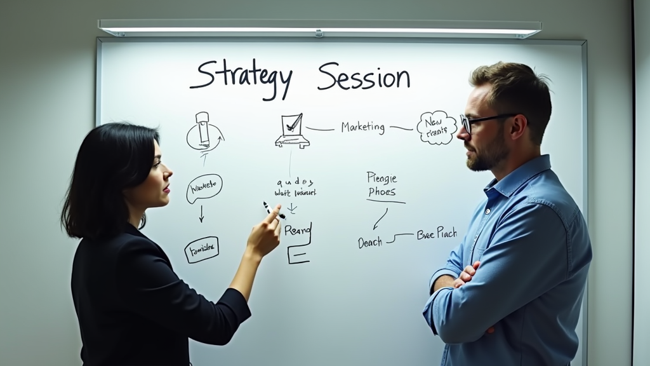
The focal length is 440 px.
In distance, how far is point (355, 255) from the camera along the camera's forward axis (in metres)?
1.80

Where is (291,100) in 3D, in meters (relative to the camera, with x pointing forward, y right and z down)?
(1.80, -0.14, -0.34)

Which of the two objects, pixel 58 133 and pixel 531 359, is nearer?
pixel 531 359

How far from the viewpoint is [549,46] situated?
1.86 metres

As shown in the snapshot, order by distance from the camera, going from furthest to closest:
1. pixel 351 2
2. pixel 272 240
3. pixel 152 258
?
pixel 351 2
pixel 272 240
pixel 152 258

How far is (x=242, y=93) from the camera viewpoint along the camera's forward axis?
1.80 meters

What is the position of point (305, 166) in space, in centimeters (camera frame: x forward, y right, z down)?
(180, -8, -7)

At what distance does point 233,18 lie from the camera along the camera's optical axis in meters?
1.79

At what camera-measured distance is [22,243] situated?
5.99 feet

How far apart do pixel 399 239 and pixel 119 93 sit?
1.30 m

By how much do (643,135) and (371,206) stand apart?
117cm

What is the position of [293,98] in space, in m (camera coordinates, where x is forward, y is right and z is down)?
(1.80, -0.13, -0.35)

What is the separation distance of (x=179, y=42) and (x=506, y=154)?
4.40 feet

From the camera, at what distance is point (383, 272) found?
5.91ft

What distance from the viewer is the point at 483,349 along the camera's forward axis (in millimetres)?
1321

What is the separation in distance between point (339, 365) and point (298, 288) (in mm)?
360

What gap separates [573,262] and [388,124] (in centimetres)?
86

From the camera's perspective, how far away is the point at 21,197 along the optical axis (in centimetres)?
183

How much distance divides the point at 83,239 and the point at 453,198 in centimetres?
136

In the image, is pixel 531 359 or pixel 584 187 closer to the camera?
pixel 531 359

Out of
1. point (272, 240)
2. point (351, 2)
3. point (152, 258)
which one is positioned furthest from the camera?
point (351, 2)

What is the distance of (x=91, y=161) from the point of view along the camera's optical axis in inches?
48.2

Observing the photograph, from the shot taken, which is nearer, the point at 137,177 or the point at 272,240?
the point at 137,177
